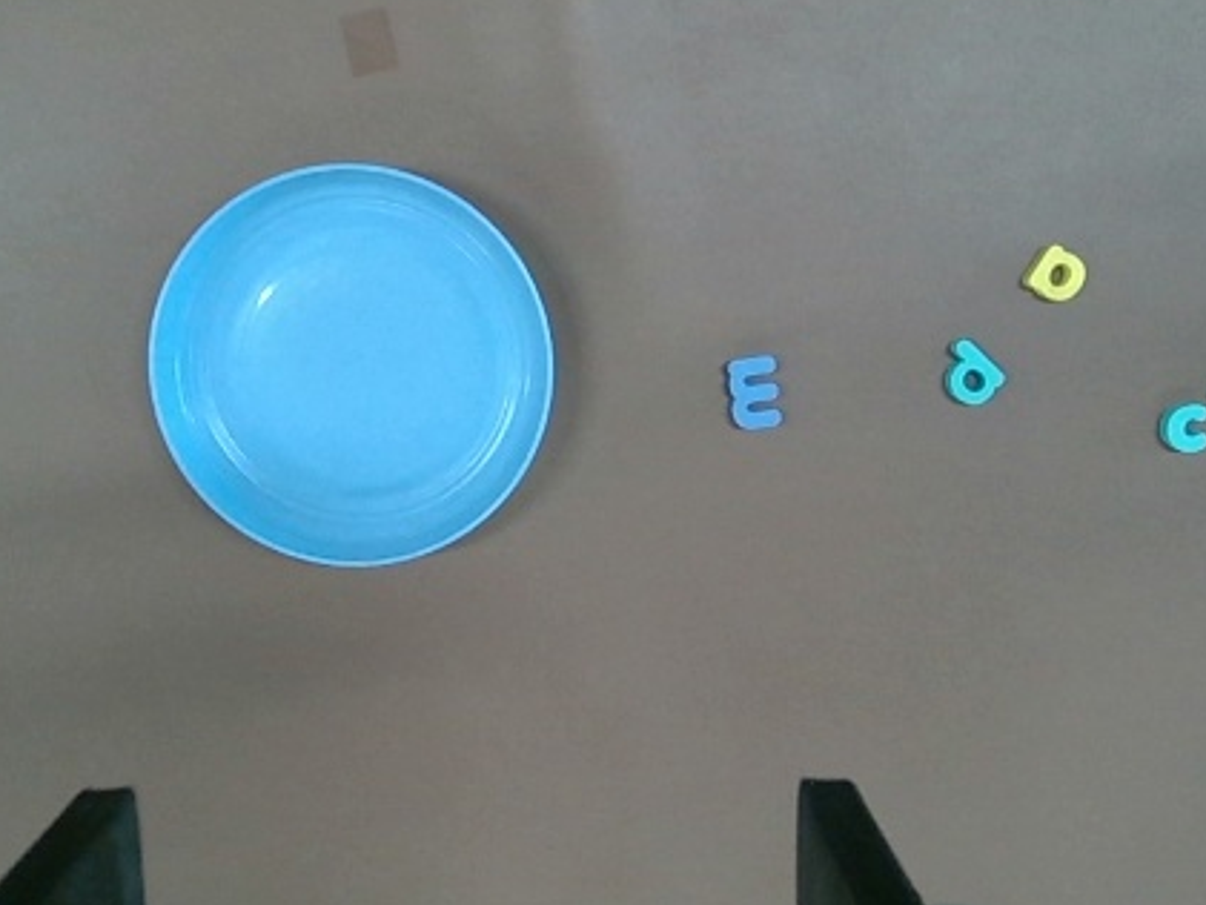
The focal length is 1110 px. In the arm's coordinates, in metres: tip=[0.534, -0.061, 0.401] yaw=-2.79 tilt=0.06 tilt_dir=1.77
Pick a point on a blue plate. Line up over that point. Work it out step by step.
Blue plate: at (356, 362)
Where the gripper would land: (531, 394)
Gap right in the picture ~ -0.088 m
Gap up in the picture ~ 0.016 m
Picture right, in the arm's axes = (cos(yaw), sin(yaw)) = (cos(-2.79), sin(-2.79)) = (-0.939, -0.344)
Picture up, in the arm's axes = (-sin(yaw), cos(yaw)) = (0.344, -0.939)
Move = gap right * picture right + gap up * picture up = -0.088 * (-0.939, -0.344) + 0.016 * (0.344, -0.939) = (0.088, 0.015) m
Goal = tip + move = (0.534, -0.061) + (0.088, 0.015) = (0.622, -0.046) m
Distance to move = sqrt(0.088**2 + 0.015**2) = 0.089 m
Lined up before the move (within 0.02 m)? 0.089 >= 0.02, so no
